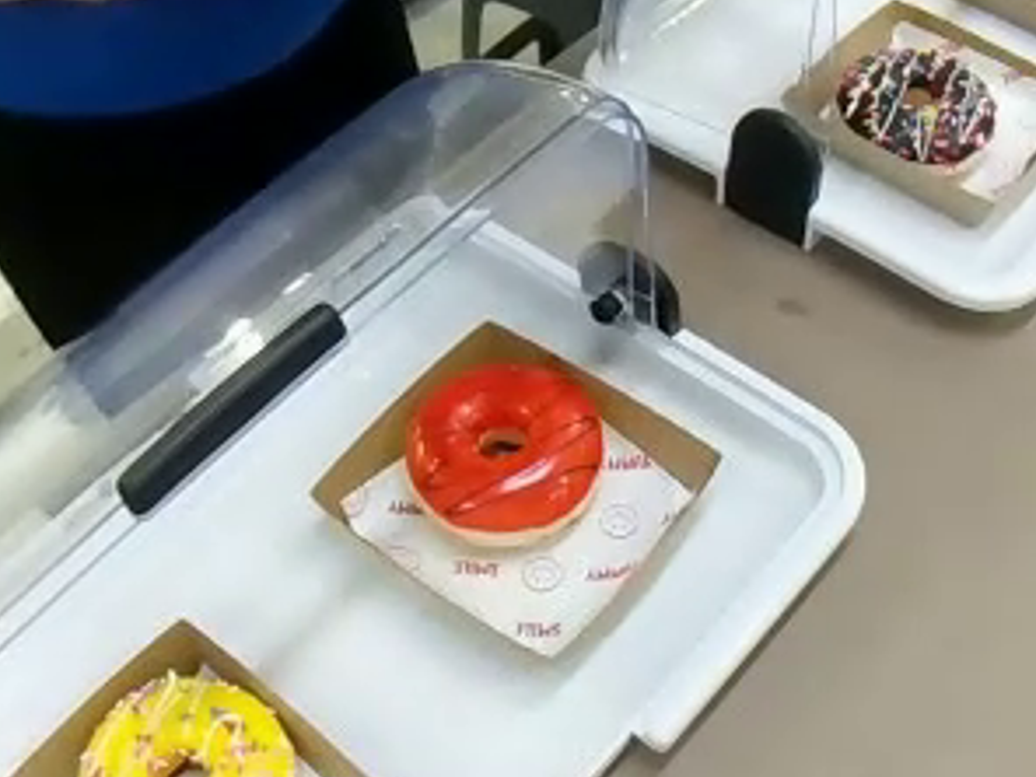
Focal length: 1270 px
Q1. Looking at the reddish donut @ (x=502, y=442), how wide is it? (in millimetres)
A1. 87 millimetres.

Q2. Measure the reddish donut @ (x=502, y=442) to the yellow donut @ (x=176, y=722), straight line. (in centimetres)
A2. 19.3 centimetres.

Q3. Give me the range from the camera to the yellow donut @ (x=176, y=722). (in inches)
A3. 20.0 inches.

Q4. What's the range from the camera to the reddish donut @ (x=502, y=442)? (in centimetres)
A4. 58.0 centimetres.

